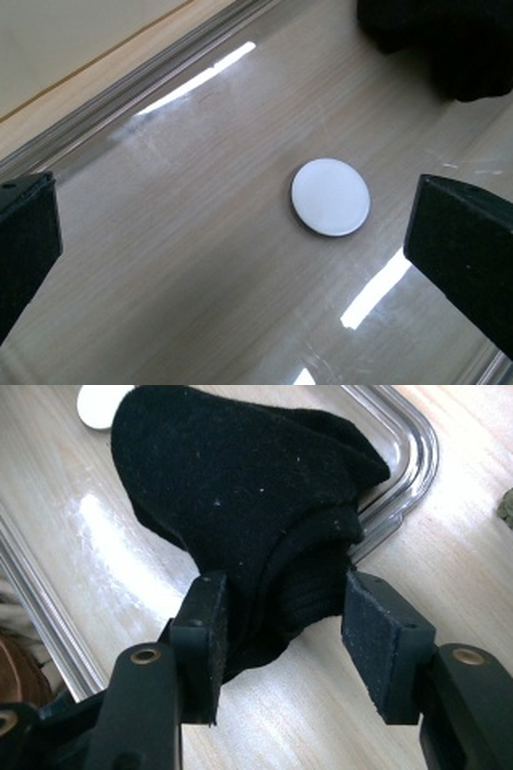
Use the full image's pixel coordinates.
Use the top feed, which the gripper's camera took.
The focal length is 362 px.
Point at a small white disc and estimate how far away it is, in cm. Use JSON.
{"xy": [333, 196], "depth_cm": 15.8}
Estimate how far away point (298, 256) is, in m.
0.15
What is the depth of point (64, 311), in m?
0.14
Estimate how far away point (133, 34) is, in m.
0.18
